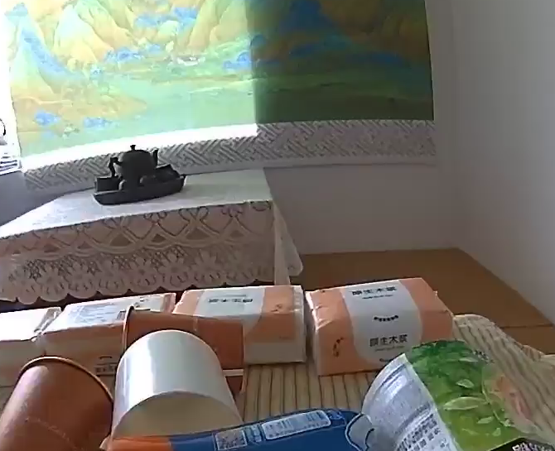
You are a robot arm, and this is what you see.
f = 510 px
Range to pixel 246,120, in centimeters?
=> That's 174.2 cm.
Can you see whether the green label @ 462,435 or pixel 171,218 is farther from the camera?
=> Pixel 171,218.
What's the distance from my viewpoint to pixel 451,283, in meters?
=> Close to 1.495 m.
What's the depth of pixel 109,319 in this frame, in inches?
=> Pixel 109,319 sits about 16.3 in away.
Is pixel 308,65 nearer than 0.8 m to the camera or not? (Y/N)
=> N
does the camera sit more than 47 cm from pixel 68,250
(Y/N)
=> Y
